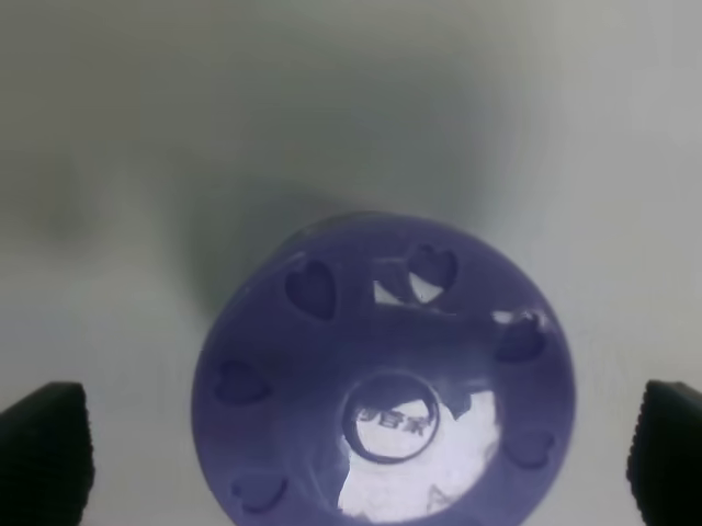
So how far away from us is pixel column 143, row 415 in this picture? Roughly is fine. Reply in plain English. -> Roughly 18 cm from the viewpoint.
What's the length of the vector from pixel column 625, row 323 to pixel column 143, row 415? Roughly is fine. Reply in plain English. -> Somewhere around 14 cm.
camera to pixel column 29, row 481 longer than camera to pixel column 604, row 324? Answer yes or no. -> no
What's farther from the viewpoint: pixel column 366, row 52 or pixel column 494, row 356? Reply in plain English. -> Pixel column 366, row 52 is further.
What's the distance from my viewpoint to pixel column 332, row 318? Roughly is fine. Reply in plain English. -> Pixel column 332, row 318 sits about 12 cm away.
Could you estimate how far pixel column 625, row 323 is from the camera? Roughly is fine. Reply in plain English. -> 19 cm.
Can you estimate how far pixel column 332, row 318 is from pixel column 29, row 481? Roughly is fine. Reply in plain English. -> About 6 cm.
